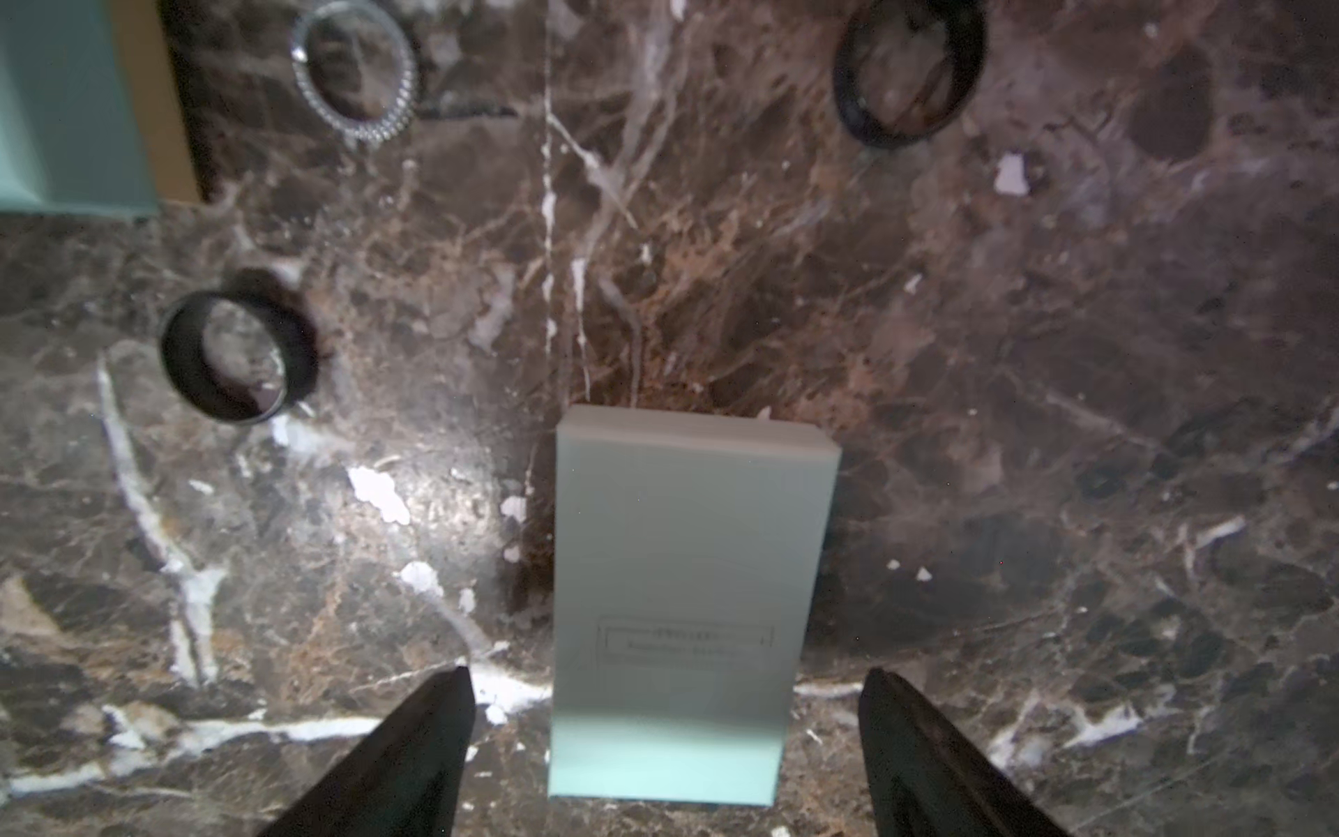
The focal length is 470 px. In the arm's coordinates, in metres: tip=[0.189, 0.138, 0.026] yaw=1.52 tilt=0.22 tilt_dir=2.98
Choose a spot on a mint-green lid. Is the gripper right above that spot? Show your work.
Mint-green lid: at (687, 579)
Spot straight below the gripper: (665, 691)
Error right in the picture ≈ 0.004 m
Error up in the picture ≈ 0.025 m
Picture right, in the arm's axes = (cos(yaw), sin(yaw)) = (cos(1.52), sin(1.52)) = (0.051, 0.999)
Picture up, in the arm's axes = (-sin(yaw), cos(yaw)) = (-0.999, 0.051)
Move = error right × picture right + error up × picture up = 0.004 × (0.051, 0.999) + 0.025 × (-0.999, 0.051) = (-0.025, 0.005) m
Target = tip + move = (0.189, 0.138) + (-0.025, 0.005) = (0.164, 0.143) m
Length of the move = √((-0.025)² + 0.005²) = 0.025 m
Lined up (within 0.02 m)? 0.025 ≥ 0.02, so no
